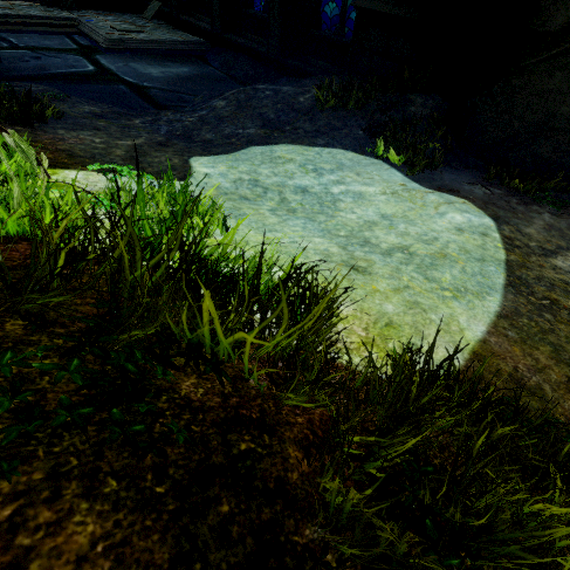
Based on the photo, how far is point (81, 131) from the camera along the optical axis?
5793 mm

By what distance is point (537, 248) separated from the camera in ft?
13.5

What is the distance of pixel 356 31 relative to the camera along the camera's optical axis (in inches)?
305

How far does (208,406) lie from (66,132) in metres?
5.79

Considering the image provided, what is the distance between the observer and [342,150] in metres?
6.24

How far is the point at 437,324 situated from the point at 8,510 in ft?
7.80

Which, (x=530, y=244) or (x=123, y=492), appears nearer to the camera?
(x=123, y=492)

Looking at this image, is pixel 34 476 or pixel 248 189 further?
pixel 248 189

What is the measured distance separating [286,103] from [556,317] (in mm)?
6245

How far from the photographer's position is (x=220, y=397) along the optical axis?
1286mm

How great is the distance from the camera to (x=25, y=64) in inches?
374

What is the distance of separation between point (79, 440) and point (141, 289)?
0.48 m

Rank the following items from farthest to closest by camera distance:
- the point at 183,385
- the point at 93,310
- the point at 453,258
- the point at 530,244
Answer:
the point at 530,244, the point at 453,258, the point at 93,310, the point at 183,385

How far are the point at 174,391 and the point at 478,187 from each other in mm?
5630

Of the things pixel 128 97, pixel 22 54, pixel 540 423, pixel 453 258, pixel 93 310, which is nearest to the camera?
pixel 93 310

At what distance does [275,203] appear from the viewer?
4.72 metres

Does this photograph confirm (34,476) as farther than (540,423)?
No

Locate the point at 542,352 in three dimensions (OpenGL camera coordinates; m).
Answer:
(1.80, -0.47, -2.48)

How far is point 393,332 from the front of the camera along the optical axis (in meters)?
2.36

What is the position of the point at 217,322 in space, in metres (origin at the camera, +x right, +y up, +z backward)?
(-0.22, -0.12, -1.25)

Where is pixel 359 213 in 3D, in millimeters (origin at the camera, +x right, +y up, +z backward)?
(939, 879, -4574)

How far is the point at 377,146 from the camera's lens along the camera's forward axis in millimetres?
6038

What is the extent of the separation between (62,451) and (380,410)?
0.90 meters
